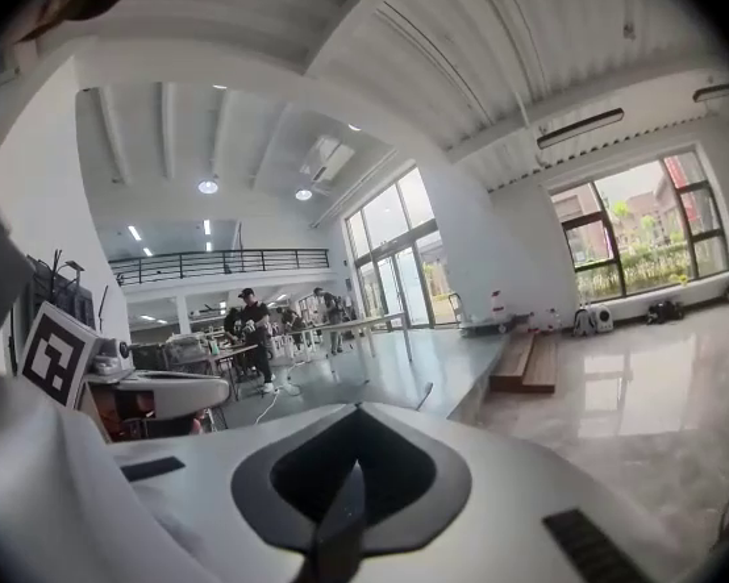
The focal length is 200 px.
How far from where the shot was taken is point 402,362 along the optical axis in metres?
2.598

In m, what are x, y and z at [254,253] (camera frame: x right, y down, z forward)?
(-3.098, -1.103, 5.156)

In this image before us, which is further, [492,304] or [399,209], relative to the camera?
[399,209]

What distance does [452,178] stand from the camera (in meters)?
2.210

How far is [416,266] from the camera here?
4596 mm

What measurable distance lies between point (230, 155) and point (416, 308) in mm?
6019

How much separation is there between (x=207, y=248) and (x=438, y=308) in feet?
23.639

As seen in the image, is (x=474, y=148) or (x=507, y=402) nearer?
(x=507, y=402)

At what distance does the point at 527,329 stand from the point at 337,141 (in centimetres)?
520.9

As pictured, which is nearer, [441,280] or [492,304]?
[492,304]

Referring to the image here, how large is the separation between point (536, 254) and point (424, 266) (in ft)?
7.546

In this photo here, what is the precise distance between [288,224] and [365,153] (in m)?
3.057

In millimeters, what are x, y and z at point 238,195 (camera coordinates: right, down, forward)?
(-3633, -2835, 4921)

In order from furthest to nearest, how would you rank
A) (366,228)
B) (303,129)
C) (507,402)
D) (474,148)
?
(366,228) → (303,129) → (474,148) → (507,402)

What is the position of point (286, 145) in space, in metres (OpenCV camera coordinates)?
(-1.878, -3.572, 4.054)

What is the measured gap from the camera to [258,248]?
5268 mm

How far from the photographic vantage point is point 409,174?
14.728 feet

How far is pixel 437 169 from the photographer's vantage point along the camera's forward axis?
199.7 centimetres

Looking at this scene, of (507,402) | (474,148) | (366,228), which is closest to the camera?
(507,402)

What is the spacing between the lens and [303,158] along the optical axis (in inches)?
180.97

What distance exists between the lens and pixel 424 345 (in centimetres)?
319.8

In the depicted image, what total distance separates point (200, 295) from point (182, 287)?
74.9cm

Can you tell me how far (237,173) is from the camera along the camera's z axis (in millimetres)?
4484
